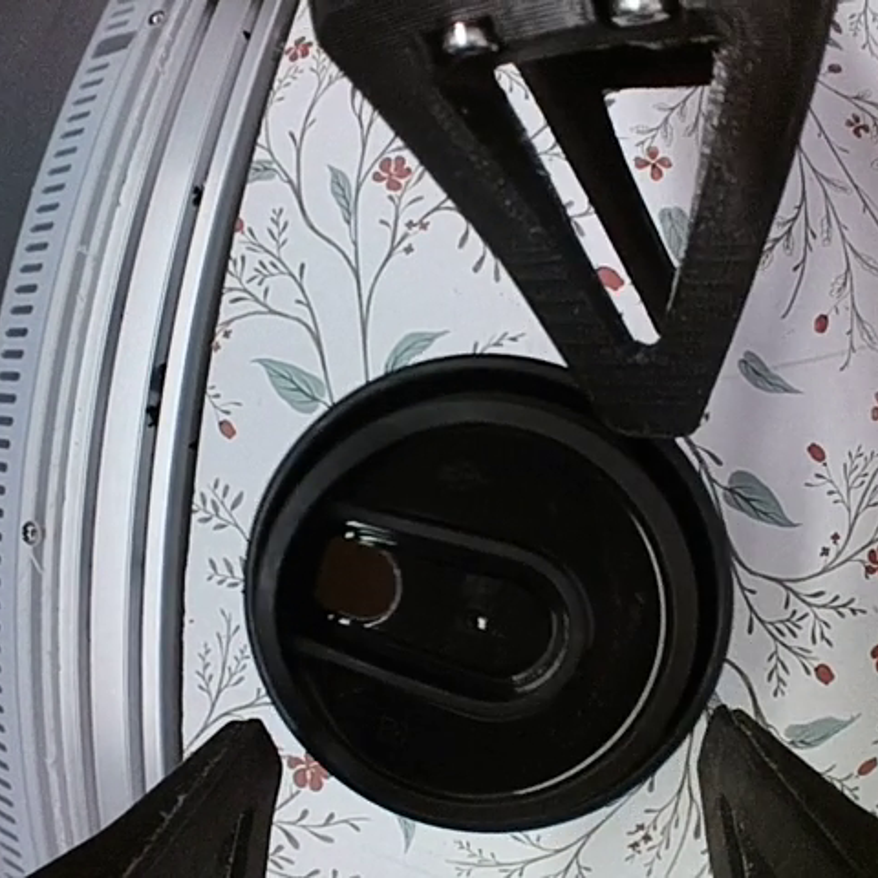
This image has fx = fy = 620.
Robot, how far forward along the gripper's pointing direction is the black lid located at 487,577 from your fingertips, in cm?
2.7

In end-effector terms, how much left/right and up/down until the tool tip points at the black lid located at 487,577, in cm? Count right and down as positive.
+0.1, -1.7

